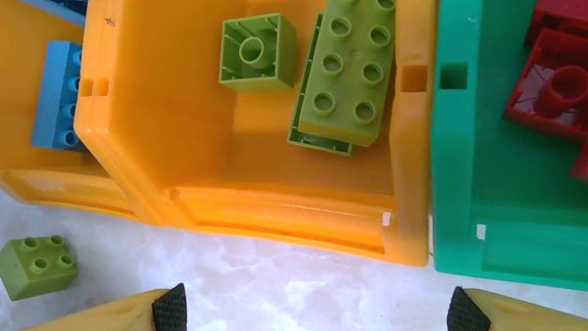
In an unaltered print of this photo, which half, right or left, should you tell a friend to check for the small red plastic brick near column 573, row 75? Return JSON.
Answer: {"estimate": "right"}
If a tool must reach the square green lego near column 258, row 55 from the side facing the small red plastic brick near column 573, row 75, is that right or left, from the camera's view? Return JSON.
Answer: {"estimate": "right"}
